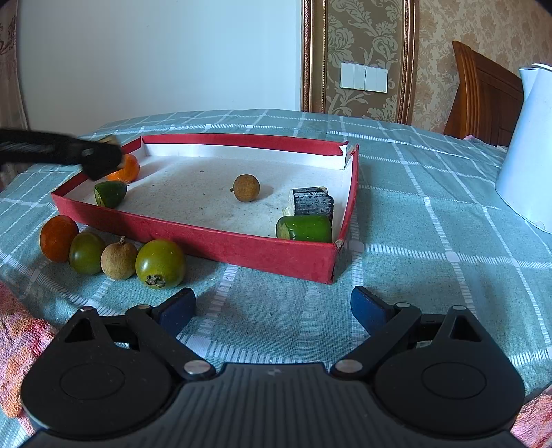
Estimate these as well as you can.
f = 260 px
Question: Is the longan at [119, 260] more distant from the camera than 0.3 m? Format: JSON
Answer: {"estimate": false}

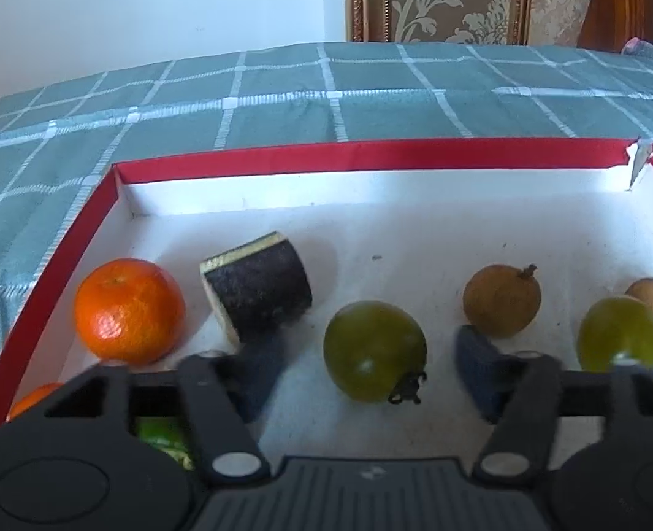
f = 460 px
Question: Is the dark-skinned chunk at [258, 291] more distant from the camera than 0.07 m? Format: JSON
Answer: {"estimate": true}

